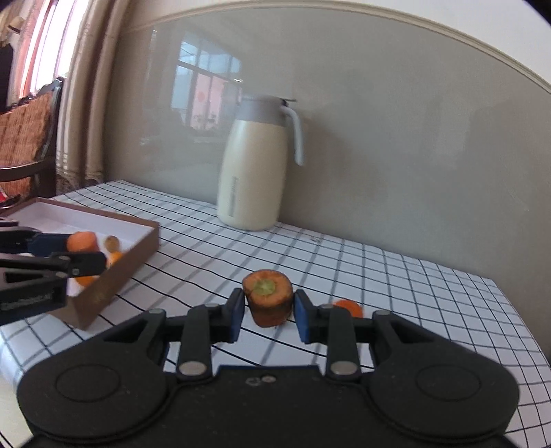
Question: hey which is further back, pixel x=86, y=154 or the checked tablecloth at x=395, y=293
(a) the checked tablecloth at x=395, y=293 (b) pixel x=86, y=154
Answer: (b)

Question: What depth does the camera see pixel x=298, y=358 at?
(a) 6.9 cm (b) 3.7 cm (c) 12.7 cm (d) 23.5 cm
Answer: (d)

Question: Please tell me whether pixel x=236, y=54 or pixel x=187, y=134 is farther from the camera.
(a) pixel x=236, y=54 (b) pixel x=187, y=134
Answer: (b)

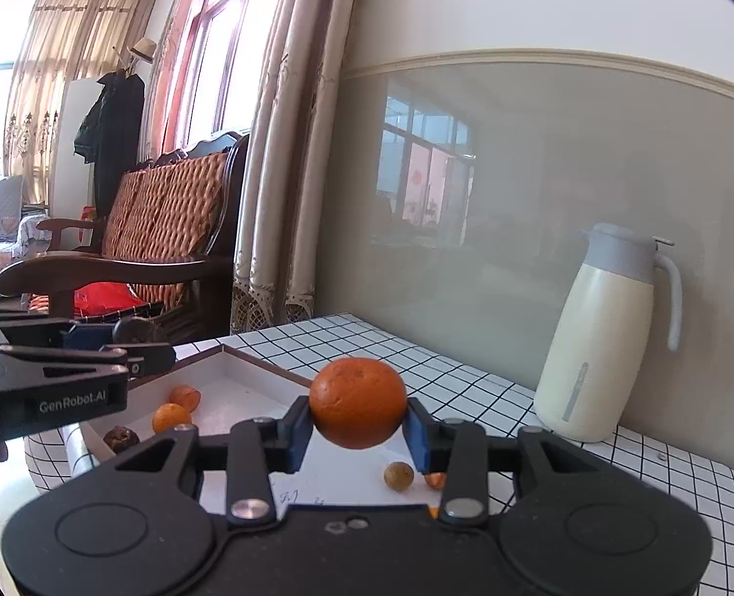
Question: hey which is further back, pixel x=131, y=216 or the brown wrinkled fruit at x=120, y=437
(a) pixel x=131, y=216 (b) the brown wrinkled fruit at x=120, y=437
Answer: (a)

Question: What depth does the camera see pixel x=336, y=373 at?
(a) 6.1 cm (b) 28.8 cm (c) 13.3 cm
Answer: (c)

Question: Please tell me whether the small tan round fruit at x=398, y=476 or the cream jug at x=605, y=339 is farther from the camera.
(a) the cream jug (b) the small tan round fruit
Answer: (a)

